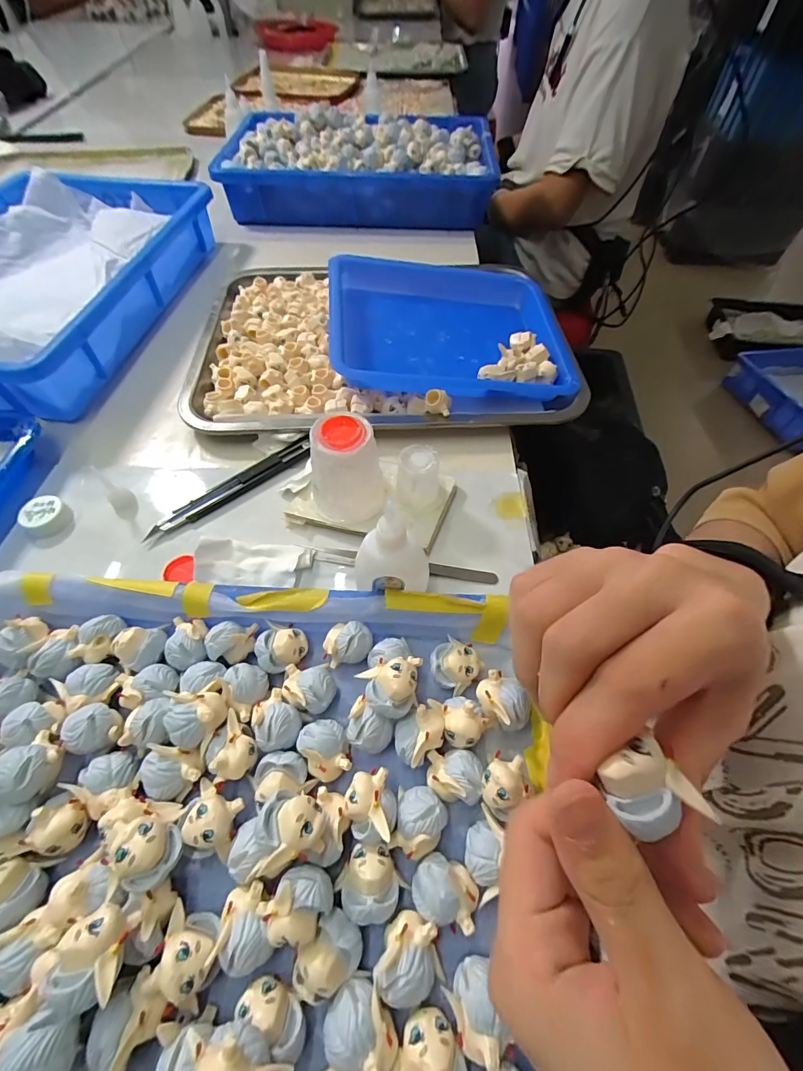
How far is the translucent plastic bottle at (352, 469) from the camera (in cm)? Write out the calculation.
Endpoints: (347, 413), (347, 524)
Real size ≈ 7.6 cm
Size in pixels = 524 − 413 = 111 px
Focal length ≈ 420 px
Distance from the camera = focal length × real size / size in pixels = 420 × 7.6 / 111 = 28.8 cm
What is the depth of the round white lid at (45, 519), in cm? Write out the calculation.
Endpoints: (17, 516), (73, 516)
Real size ≈ 4.1 cm
Size in pixels = 73 − 17 = 56 px
Distance from the camera = focal length × real size / size in pixels = 420 × 4.1 / 56 = 30.7 cm
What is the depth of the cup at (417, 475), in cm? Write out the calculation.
Endpoints: (417, 444), (417, 514)
Real size ≈ 5.0 cm
Size in pixels = 514 − 444 = 70 px
Distance from the camera = focal length × real size / size in pixels = 420 × 5.0 / 70 = 30.0 cm
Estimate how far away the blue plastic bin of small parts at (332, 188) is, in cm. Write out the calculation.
Endpoints: (208, 168), (498, 178)
Real size ≈ 41.0 cm
Size in pixels = √((498 − 208)² + (178 − 168)²) = 290 px
Distance from the camera = focal length × real size / size in pixels = 420 × 41.0 / 290 = 59.4 cm
